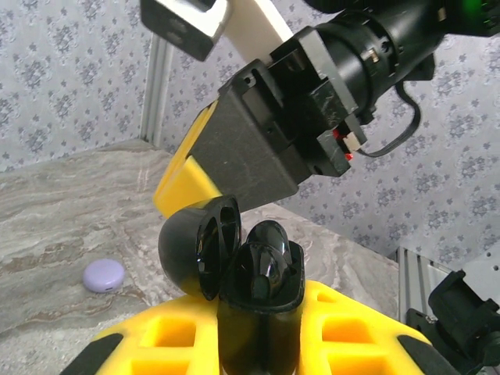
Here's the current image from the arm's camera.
Q1. How broad is the lilac puck?
A1. roughly 4.9 cm

Q2. Compare the black bud with the lilac puck: which one is closer to the camera?
A2. the black bud

